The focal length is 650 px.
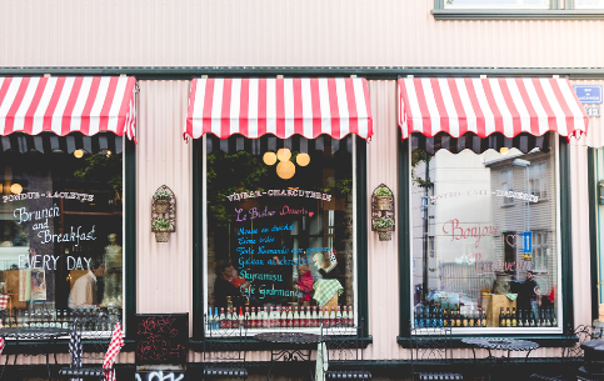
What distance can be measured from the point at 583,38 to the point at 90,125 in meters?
5.98

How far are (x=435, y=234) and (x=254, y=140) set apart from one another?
2513mm

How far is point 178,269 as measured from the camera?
7.65m

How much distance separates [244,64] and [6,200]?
3.34 m

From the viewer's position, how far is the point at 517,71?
8.04m

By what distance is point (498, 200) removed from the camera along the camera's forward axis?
26.7ft

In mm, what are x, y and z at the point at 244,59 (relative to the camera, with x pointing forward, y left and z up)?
(7924, 698, 1586)

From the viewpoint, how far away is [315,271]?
7.94 meters

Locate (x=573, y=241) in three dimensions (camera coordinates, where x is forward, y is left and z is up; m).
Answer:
(7.93, -3.30, -0.63)

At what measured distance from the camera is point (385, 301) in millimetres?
7726

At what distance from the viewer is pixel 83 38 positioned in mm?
7839

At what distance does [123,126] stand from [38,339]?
2.78 m

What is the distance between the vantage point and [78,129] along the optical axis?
7.02m

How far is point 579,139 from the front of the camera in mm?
8000

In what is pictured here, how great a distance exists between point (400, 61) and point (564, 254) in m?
3.08

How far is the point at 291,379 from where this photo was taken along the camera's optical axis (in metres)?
7.60

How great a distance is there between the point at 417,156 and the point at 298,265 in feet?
6.49

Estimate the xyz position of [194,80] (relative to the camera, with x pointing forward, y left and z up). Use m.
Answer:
(7.66, 1.26, 1.29)
